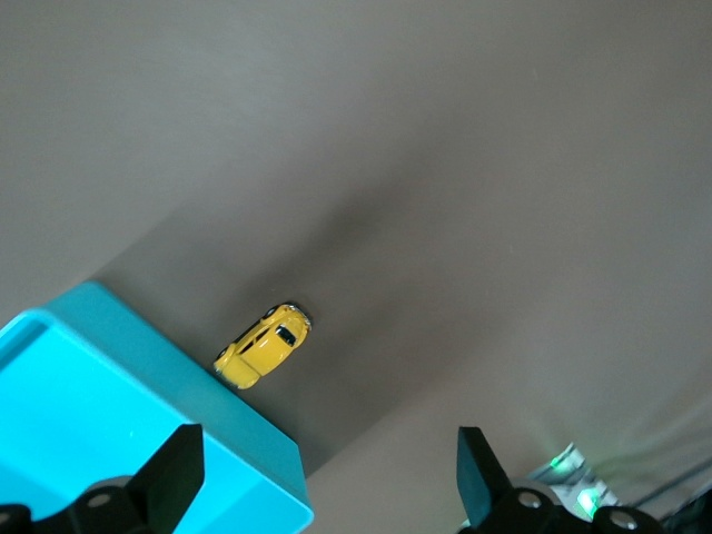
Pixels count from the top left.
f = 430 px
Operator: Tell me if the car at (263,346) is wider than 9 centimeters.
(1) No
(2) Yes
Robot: (1)
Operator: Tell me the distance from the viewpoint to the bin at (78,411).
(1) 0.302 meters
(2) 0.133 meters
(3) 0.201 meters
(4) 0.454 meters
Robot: (4)
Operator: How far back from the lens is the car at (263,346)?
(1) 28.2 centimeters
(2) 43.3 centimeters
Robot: (2)
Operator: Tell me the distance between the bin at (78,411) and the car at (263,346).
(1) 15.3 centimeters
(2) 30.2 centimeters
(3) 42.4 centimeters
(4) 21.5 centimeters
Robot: (4)
